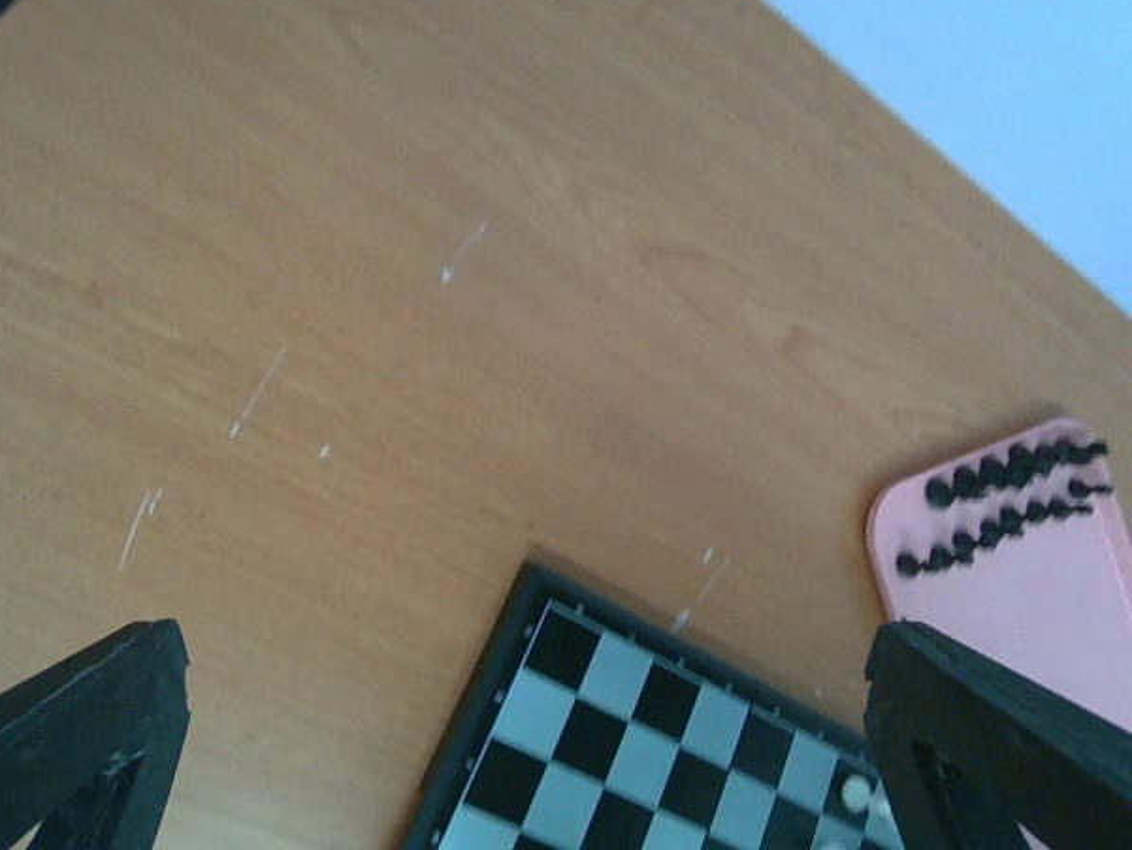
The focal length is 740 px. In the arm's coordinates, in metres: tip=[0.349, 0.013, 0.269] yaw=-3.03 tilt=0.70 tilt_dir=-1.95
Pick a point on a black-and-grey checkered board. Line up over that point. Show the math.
Black-and-grey checkered board: at (614, 741)
Where the gripper would land: (317, 568)
Gap right in the picture ~ 0.140 m
Gap up in the picture ~ -0.083 m
Picture right, in the arm's axes = (cos(yaw), sin(yaw)) = (cos(-3.03), sin(-3.03)) = (-0.994, -0.111)
Picture up, in the arm's axes = (-sin(yaw), cos(yaw)) = (0.111, -0.994)
Move = gap right * picture right + gap up * picture up = 0.140 * (-0.994, -0.111) + (-0.083) * (0.111, -0.994) = (-0.148, 0.067) m
Target = tip + move = (0.349, 0.013) + (-0.148, 0.067) = (0.201, 0.080) m
Distance to move = sqrt((-0.148)**2 + 0.067**2) = 0.162 m
Lined up before moving (within 0.02 m)? 0.162 >= 0.02, so no
